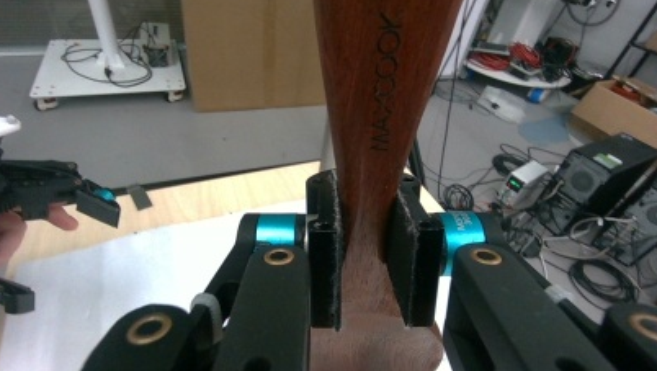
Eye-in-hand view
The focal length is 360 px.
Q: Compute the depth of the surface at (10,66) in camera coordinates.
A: approx. 1.90 metres
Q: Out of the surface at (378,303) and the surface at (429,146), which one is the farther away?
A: the surface at (429,146)
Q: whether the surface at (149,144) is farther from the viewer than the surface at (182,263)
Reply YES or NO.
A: YES
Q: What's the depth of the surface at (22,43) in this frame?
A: approx. 2.03 metres
